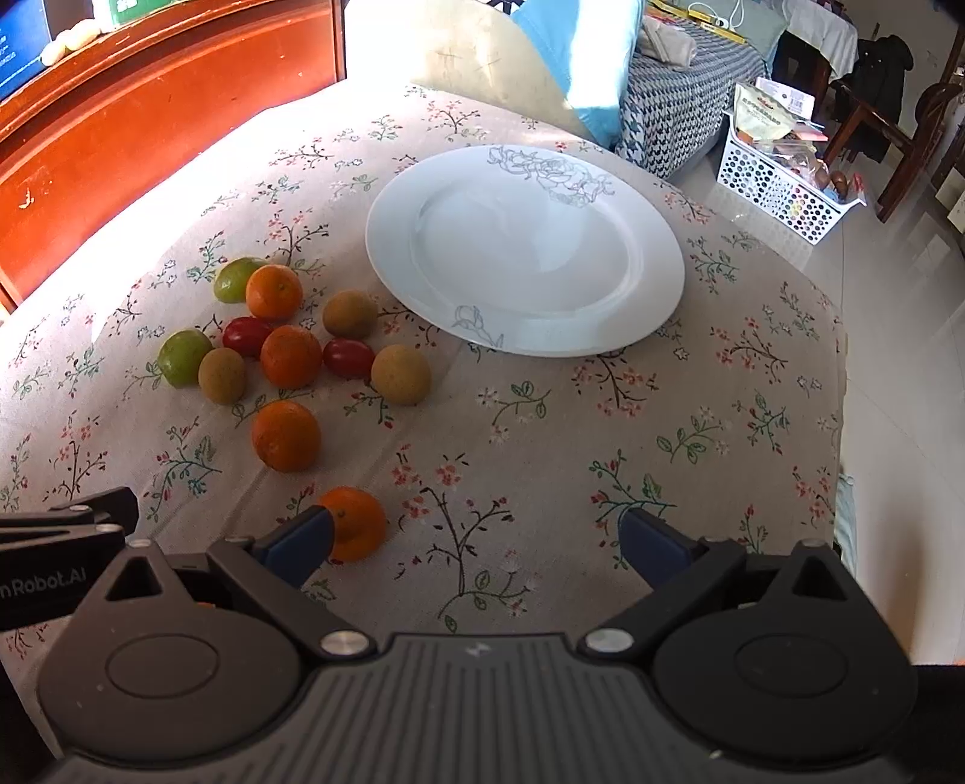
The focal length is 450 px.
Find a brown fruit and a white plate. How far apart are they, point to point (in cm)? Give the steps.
Brown fruit: pixel (400, 371), depth ≈ 19.9 cm
White plate: pixel (514, 249), depth ≈ 26.6 cm
Difference in the image plane ≈ 10.0 cm
Depth difference = 26.6 − 19.9 = 6.7 cm
Distance = √(difference in the image plane² + depth difference²) = √(10.0² + 6.7²) = 12.0 cm
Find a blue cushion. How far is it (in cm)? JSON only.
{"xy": [584, 41], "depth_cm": 27.2}
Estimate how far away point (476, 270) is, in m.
0.25
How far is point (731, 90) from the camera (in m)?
0.78
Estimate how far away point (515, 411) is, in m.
0.21
